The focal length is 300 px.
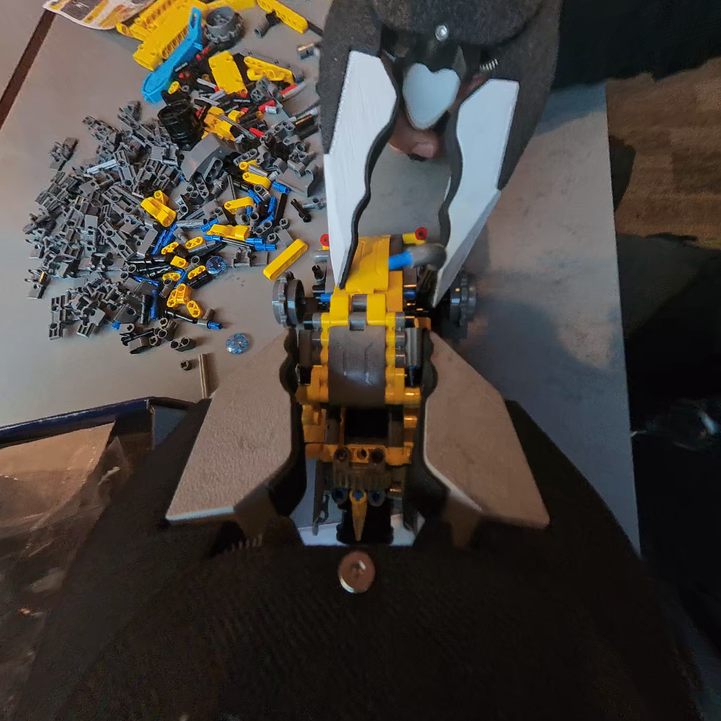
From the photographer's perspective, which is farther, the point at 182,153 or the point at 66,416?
the point at 182,153

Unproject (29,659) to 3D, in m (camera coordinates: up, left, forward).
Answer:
(-0.132, 0.146, 0.133)

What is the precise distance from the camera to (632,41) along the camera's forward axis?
0.21 meters

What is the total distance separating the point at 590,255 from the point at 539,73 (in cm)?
12.7

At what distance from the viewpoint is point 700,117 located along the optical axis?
973mm

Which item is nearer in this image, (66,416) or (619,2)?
(66,416)

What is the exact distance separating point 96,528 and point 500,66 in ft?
0.68

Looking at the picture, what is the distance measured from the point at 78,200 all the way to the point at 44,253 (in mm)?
56

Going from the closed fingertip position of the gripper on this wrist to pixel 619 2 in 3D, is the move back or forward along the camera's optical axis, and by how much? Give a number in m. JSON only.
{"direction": "forward", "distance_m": 0.041}

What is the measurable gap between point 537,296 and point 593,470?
115 mm

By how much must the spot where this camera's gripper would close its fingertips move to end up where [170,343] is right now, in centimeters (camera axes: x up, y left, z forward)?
(-0.2, 14.7, 8.2)

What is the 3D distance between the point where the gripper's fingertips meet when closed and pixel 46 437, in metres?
0.19

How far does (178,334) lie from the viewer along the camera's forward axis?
235 mm

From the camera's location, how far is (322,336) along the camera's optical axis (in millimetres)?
134

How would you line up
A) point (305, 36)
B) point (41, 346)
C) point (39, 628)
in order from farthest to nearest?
point (305, 36) > point (41, 346) > point (39, 628)

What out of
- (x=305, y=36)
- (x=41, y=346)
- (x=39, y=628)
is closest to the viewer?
(x=39, y=628)

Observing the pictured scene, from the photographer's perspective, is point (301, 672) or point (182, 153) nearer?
point (301, 672)

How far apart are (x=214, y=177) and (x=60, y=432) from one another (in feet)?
0.72

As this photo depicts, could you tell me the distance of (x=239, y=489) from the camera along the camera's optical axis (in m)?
0.07

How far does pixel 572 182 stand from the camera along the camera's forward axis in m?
0.23

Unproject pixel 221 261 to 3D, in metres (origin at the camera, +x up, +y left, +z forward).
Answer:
(0.079, 0.110, 0.241)

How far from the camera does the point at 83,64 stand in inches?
12.91

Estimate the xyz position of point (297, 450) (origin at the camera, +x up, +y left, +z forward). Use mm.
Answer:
(-22, 16, 76)

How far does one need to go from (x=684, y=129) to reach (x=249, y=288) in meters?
1.51

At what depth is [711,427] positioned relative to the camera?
0.20 metres

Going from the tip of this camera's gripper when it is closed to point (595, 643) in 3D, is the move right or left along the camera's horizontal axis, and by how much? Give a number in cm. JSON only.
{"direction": "right", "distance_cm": 3.4}

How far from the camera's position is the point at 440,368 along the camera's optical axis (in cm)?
10.4
